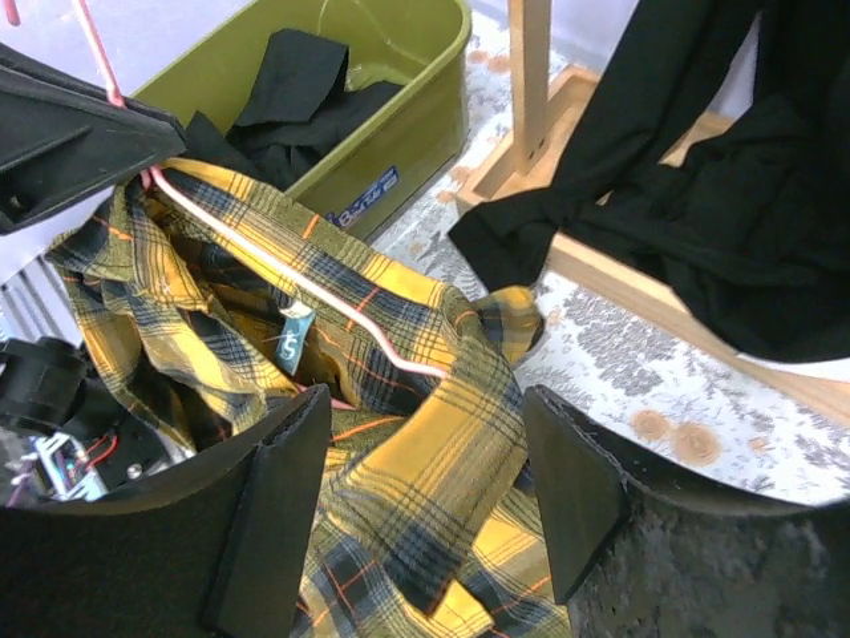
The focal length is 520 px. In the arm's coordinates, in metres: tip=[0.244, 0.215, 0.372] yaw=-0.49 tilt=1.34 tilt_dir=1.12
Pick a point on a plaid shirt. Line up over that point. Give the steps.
Plaid shirt: at (429, 548)
Going straight down, the gripper lands at: (450, 429)
Offset right in the image ≈ -0.010 m
Offset up in the image ≈ -0.039 m
Image right, in the arm's axes = (cos(yaw), sin(yaw)) = (cos(-0.49), sin(-0.49)) = (0.882, -0.471)
Image up, in the arm's axes = (-sin(yaw), cos(yaw)) = (0.471, 0.882)
Move = offset right × image right + offset up × image up = -0.010 × (0.882, -0.471) + (-0.039) × (0.471, 0.882) = (-0.027, -0.030) m
Goal = tip + move = (0.244, 0.215) + (-0.027, -0.030) = (0.217, 0.185) m
Distance to move = √((-0.027)² + (-0.030)²) = 0.040 m
Lined up already (within 0.02 m)? 0.040 ≥ 0.02, so no
